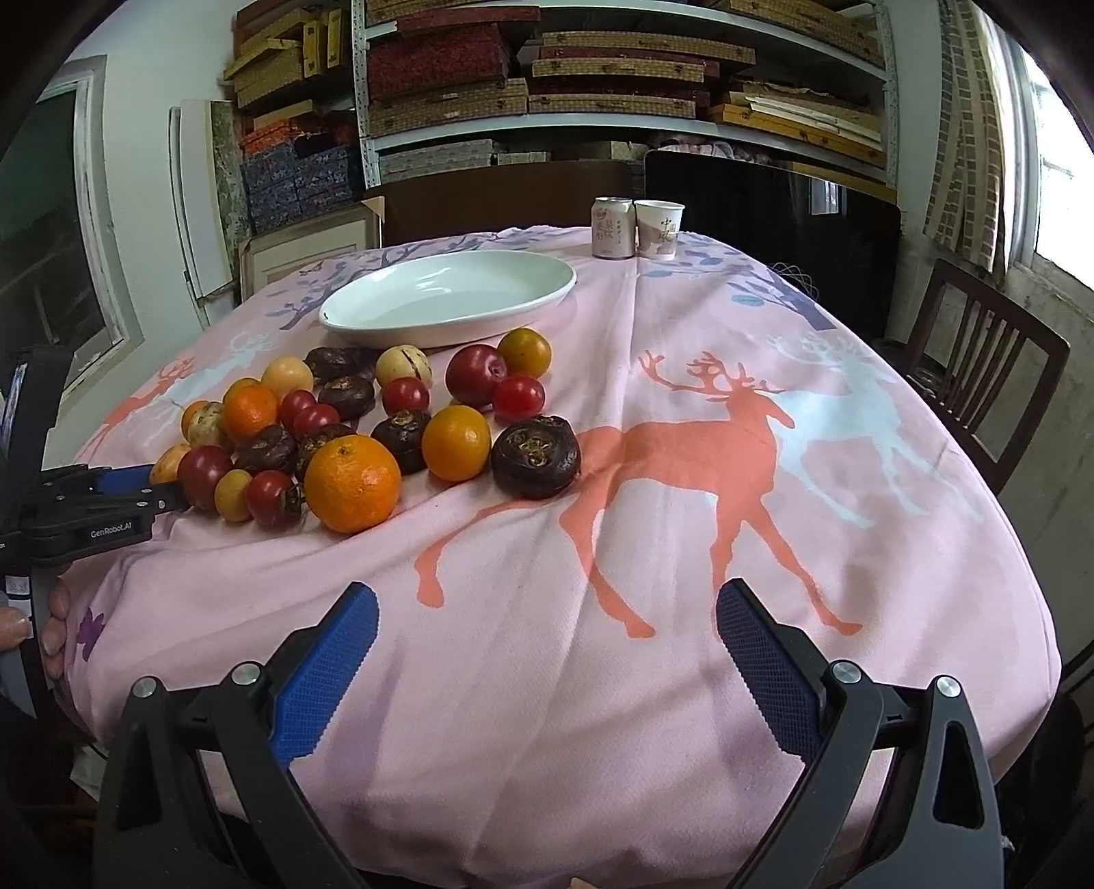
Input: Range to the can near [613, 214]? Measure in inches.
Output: The camera is 20.1 inches from the can near [613, 214].
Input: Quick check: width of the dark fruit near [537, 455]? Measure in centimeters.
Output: My estimate is 4.3 centimeters.
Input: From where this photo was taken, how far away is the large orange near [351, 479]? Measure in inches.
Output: 6.6 inches from the camera.
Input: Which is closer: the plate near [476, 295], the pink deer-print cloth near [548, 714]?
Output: Going with the pink deer-print cloth.
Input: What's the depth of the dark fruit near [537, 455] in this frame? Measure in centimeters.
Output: 19.6 centimeters or so.
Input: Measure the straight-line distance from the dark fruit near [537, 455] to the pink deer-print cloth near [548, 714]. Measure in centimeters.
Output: Around 11.6 centimeters, point to point.
